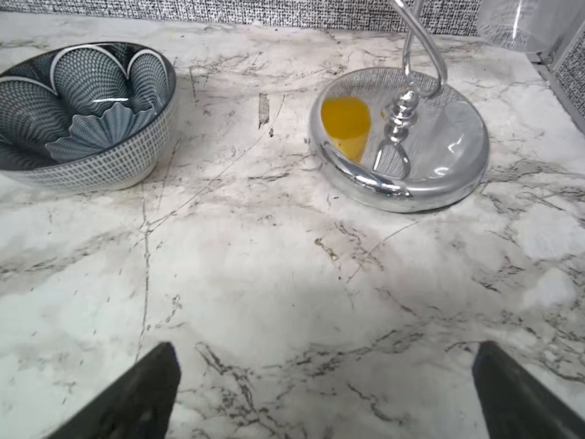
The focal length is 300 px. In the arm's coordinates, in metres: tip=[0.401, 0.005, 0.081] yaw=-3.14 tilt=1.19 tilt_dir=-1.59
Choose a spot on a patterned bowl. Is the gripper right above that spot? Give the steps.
Patterned bowl: at (66, 114)
Spot straight below the gripper: (321, 404)
Offset right in the image ≈ -0.190 m
Offset up in the image ≈ 0.158 m
Image right, in the arm's axes = (cos(yaw), sin(yaw)) = (cos(-3.14), sin(-3.14)) = (-1.000, -0.002)
Image up, in the arm's axes = (-sin(yaw), cos(yaw)) = (0.002, -1.000)
Move = offset right × image right + offset up × image up = -0.190 × (-1.000, -0.002) + 0.158 × (0.002, -1.000) = (0.190, -0.158) m
Goal = tip + move = (0.401, 0.005) + (0.190, -0.158) = (0.591, -0.153) m
Distance to move = √(0.190² + (-0.158)²) = 0.247 m
Lined up (within 0.02 m)? 0.247 ≥ 0.02, so no
